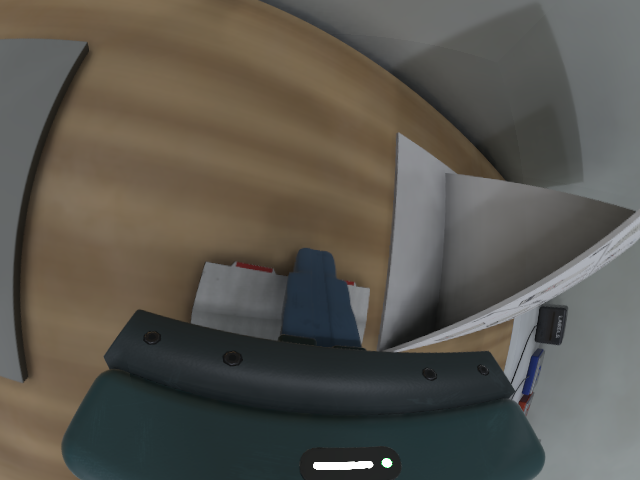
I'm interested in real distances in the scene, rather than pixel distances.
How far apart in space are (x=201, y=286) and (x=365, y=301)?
0.11 meters

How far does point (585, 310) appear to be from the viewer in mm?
627

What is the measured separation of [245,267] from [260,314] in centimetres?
2.8

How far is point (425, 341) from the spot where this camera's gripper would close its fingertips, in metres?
0.11

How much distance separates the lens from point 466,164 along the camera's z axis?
0.30 m

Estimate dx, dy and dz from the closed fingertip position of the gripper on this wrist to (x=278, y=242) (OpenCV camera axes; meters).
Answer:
(-0.020, -0.013, 0.002)

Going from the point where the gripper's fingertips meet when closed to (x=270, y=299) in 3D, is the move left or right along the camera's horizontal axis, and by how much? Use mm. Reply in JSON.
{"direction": "left", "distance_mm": 23}

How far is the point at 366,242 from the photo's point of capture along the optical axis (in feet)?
0.63

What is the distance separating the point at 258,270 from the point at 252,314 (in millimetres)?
25

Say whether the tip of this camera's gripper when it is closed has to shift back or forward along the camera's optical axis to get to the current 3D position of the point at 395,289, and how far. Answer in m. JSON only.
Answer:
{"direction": "forward", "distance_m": 0.054}

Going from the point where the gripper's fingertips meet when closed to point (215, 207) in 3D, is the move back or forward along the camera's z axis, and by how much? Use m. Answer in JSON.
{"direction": "back", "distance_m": 0.018}

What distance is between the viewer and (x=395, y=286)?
0.21 m

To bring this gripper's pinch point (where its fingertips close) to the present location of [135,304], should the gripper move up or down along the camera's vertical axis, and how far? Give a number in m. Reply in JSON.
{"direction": "down", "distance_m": 0.019}

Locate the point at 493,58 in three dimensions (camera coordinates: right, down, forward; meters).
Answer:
(0.171, -0.179, 0.175)

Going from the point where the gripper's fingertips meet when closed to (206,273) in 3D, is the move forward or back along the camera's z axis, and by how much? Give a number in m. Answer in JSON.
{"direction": "back", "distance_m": 0.030}

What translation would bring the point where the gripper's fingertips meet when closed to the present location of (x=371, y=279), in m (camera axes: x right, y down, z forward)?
(0.043, 0.016, 0.043)

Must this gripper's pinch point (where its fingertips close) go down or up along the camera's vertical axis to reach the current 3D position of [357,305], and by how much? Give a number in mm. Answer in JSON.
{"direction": "down", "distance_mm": 31}

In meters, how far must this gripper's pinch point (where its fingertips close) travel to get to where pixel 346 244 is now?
0.04

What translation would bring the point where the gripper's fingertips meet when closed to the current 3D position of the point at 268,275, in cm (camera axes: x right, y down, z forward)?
(-2.4, 0.5, -1.1)

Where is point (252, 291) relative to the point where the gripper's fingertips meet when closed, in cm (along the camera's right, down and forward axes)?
(-3.2, 1.3, -1.6)
